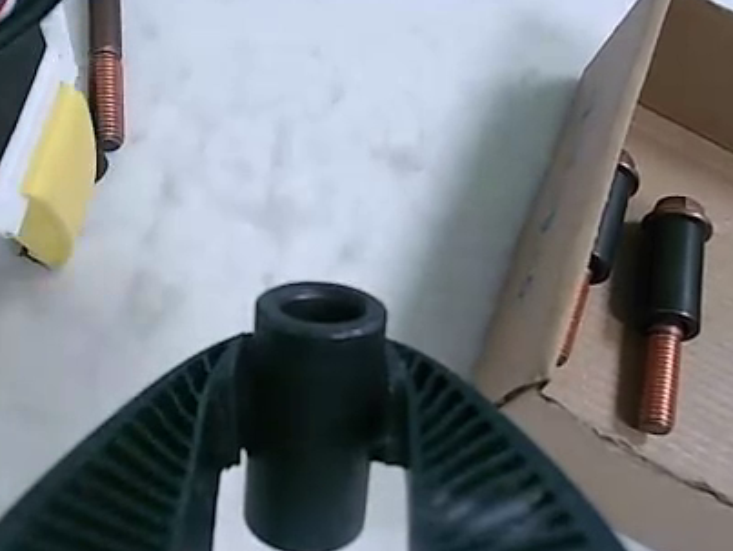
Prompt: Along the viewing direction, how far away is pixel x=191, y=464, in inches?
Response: About 4.0 inches.

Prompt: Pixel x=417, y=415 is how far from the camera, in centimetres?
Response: About 11.1 centimetres.

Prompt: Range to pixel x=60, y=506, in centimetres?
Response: About 9.3 centimetres.

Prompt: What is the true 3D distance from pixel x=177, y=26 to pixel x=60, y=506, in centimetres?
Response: About 20.4 centimetres.

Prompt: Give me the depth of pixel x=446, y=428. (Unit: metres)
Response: About 0.108 metres.

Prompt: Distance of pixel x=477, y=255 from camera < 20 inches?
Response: Yep.

